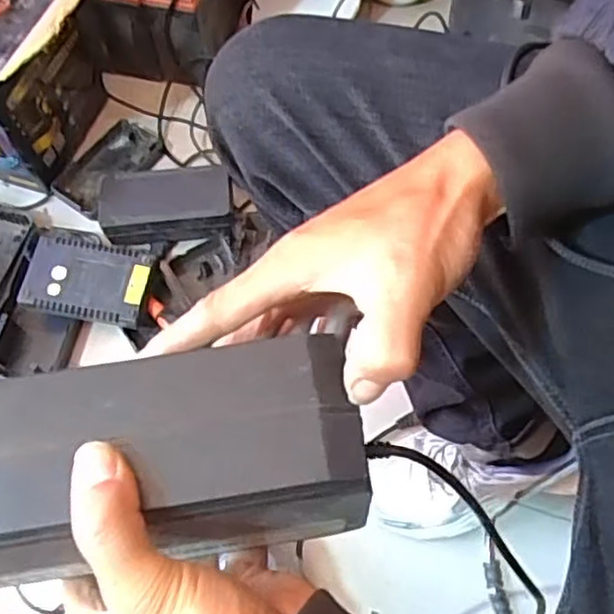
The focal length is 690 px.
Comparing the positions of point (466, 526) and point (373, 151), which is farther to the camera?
point (466, 526)

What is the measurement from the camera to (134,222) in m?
0.847

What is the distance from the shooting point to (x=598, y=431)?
14.06 inches

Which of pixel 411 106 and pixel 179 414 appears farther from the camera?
pixel 411 106

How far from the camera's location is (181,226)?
33.92 inches

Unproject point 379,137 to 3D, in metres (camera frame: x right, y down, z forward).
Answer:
(0.044, -0.104, 0.418)

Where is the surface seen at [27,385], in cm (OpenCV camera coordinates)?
(-12.0, 3.4, 29.3)

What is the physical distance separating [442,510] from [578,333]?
1.254 ft

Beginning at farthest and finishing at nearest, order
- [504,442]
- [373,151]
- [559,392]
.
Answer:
1. [504,442]
2. [373,151]
3. [559,392]

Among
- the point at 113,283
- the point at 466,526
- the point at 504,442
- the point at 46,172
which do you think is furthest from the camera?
the point at 46,172

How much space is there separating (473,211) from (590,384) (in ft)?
0.434

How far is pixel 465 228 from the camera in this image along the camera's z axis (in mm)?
291

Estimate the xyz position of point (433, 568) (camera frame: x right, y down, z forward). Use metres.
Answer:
(0.135, 0.279, 0.751)

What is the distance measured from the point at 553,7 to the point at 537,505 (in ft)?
1.749

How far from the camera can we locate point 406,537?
0.757 meters

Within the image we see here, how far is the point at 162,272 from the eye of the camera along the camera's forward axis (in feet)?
2.863

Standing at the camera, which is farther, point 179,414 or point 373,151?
point 373,151

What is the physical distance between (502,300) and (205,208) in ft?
1.720

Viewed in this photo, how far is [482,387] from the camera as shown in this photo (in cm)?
61.3

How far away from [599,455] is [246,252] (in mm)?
572

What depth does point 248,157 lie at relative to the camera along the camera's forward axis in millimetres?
450

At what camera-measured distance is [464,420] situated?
615 millimetres

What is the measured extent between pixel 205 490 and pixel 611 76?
0.799ft
